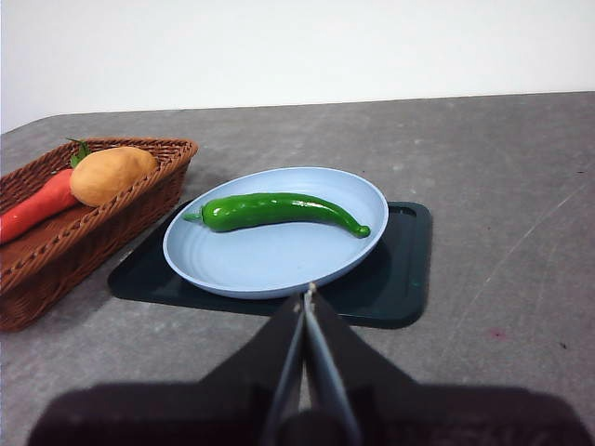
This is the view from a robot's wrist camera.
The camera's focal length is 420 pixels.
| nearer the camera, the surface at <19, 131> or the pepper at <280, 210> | the pepper at <280, 210> |
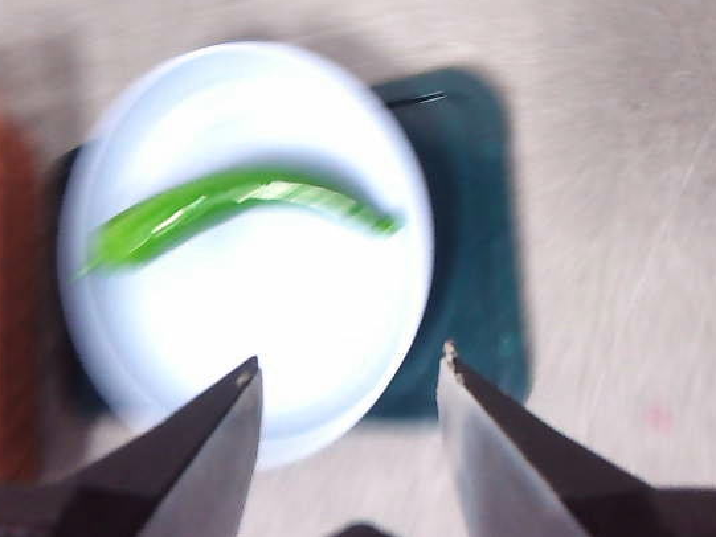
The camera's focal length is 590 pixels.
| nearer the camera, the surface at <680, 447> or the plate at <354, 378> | the surface at <680, 447> |
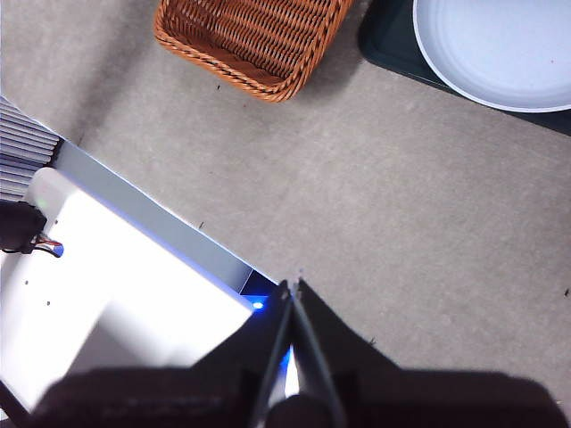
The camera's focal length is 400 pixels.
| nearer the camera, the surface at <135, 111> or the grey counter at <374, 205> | the grey counter at <374, 205> |
